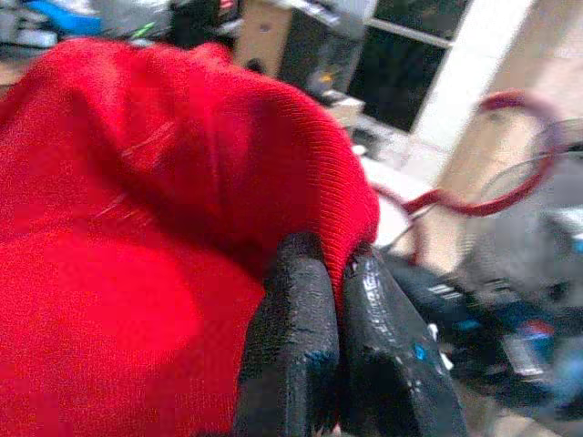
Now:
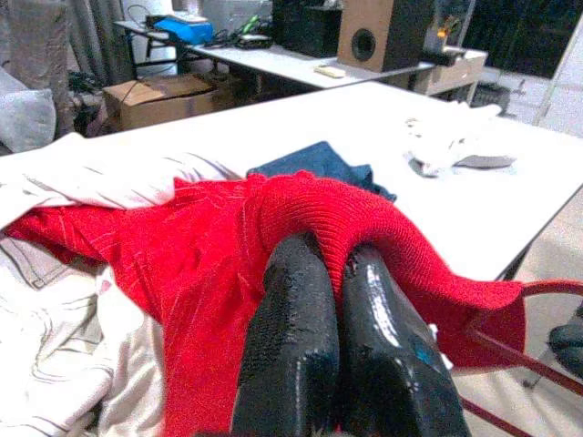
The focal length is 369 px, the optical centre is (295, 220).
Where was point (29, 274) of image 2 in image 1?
out of view
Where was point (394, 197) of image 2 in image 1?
hidden
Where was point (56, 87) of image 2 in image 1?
out of view
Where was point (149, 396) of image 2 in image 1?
out of view
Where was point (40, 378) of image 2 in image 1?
out of view
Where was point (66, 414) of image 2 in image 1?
out of view
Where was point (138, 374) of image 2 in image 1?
out of view
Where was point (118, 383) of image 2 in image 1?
out of view
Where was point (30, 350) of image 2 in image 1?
out of view
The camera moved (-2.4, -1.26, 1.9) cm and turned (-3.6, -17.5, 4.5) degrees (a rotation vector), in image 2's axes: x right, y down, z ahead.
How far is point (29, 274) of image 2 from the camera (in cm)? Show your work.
In image 1: out of view, so can't triangulate
Depth by eye ≈ 35.4 cm
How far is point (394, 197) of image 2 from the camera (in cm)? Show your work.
In image 1: hidden, so can't triangulate
Depth by eye ≈ 56.8 cm
